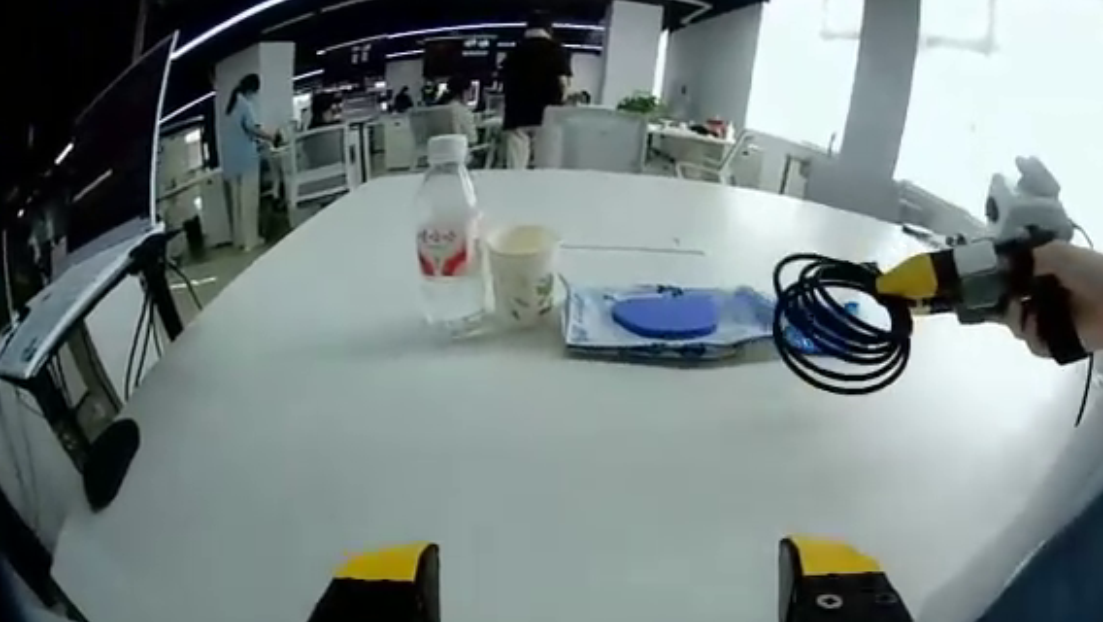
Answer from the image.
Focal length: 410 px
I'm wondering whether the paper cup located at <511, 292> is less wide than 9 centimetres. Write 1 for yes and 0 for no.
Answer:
1
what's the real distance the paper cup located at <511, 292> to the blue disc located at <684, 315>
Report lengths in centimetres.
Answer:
Estimated: 16.3 centimetres.
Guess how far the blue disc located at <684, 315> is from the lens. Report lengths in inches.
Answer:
The depth is 15.3 inches.
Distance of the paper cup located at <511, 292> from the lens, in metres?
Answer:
The camera is 0.344 metres from the paper cup located at <511, 292>.
